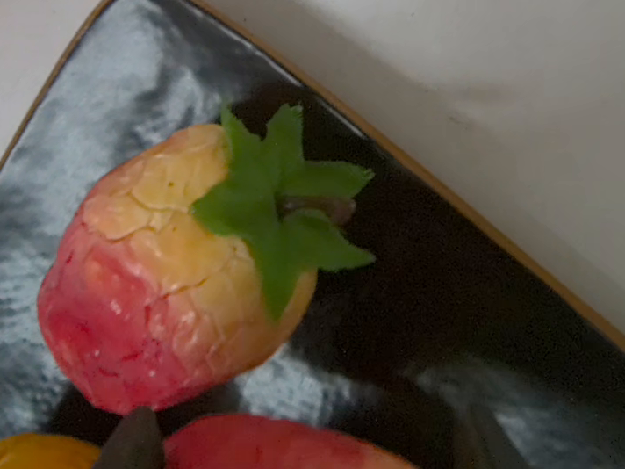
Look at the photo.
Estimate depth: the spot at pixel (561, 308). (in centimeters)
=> 13.6
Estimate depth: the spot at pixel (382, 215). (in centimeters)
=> 14.1
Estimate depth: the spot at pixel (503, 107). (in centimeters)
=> 14.7
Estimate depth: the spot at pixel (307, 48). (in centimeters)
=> 15.4
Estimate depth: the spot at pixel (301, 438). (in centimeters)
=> 8.8
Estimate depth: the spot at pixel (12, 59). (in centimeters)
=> 17.3
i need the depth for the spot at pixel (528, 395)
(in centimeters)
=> 14.3
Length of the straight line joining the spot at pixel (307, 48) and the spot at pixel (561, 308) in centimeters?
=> 8.5
